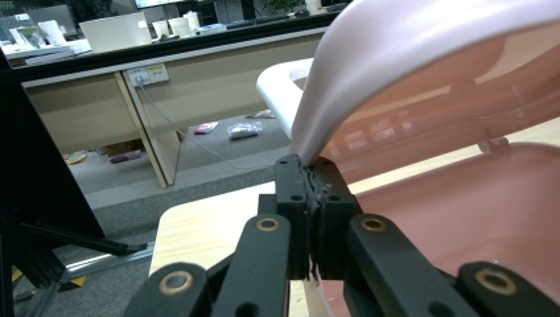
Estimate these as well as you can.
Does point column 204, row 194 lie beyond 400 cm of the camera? no
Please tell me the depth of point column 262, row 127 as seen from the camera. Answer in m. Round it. Somewhere near 2.21 m.
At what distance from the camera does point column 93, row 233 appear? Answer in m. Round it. Approximately 1.15 m.
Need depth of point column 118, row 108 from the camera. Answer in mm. Close to 1389 mm.
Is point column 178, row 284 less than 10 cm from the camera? yes
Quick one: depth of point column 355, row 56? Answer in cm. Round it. It's roughly 8 cm from the lens.
